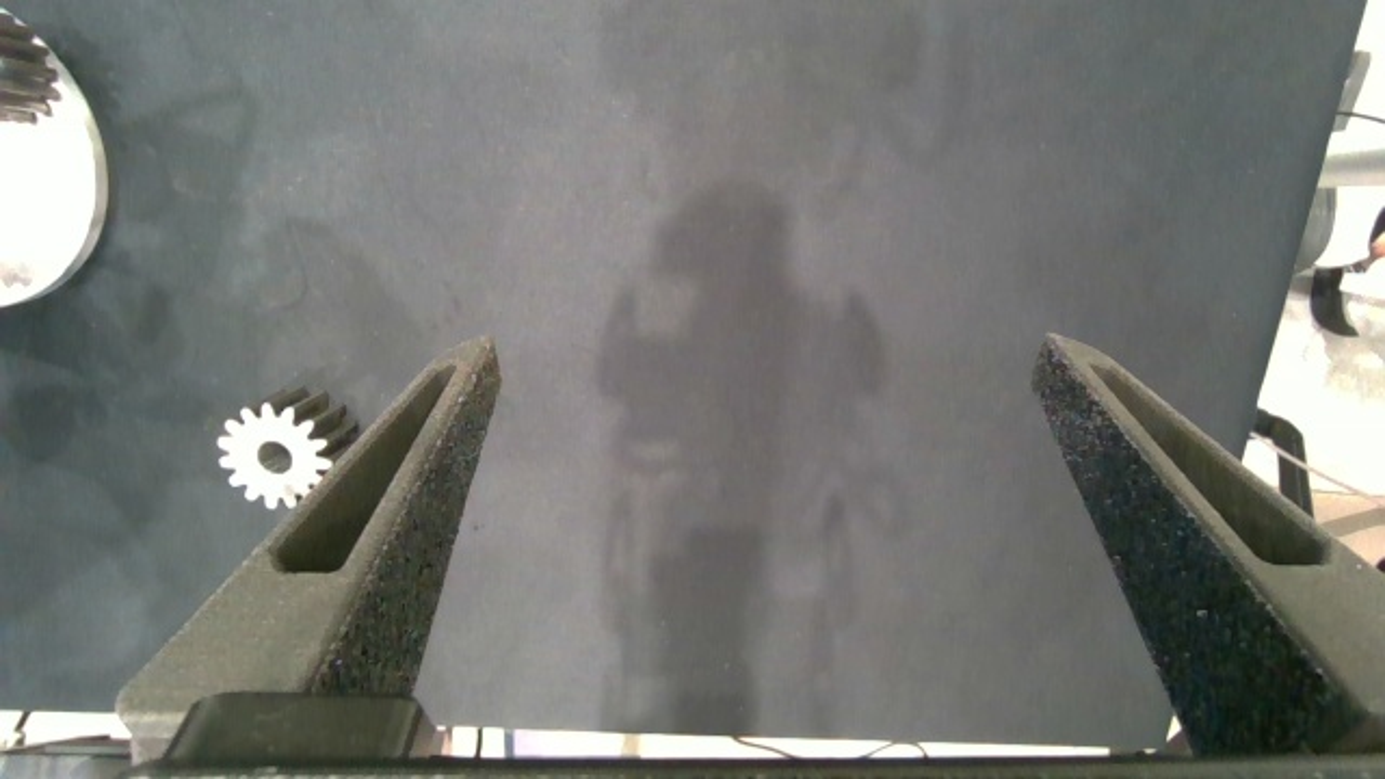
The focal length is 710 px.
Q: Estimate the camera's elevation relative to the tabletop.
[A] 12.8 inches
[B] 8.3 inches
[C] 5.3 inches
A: [A] 12.8 inches
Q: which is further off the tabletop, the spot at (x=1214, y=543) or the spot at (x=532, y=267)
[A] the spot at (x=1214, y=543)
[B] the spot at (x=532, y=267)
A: [A] the spot at (x=1214, y=543)
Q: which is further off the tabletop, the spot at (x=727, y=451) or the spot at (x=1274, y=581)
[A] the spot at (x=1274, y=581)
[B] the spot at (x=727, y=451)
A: [A] the spot at (x=1274, y=581)
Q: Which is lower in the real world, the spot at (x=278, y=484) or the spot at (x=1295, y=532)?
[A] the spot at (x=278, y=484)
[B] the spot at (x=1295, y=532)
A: [A] the spot at (x=278, y=484)
